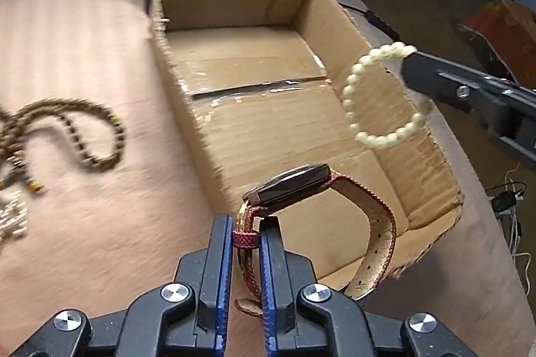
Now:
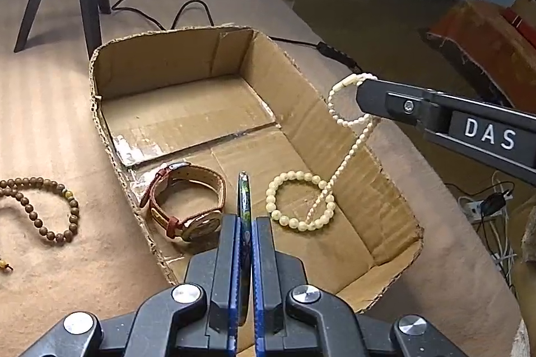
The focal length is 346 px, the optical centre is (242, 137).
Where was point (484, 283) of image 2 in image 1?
[500, 267]
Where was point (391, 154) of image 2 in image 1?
[432, 125]
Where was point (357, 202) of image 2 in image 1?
[400, 163]
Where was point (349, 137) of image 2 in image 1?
[400, 98]
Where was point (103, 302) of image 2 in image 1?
[142, 234]
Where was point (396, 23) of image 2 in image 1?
[430, 10]
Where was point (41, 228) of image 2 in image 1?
[81, 151]
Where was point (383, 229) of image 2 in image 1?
[423, 193]
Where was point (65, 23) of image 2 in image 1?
out of view
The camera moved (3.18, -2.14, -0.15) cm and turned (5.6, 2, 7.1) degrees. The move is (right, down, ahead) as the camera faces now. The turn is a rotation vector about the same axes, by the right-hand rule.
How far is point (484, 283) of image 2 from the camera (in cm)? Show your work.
Match in image 1: (500, 267)
Lens distortion: too large to triangulate
Depth ≈ 28.1 cm
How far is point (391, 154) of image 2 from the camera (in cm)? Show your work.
Match in image 1: (432, 125)
Lens distortion: too large to triangulate
Depth ≈ 36.1 cm
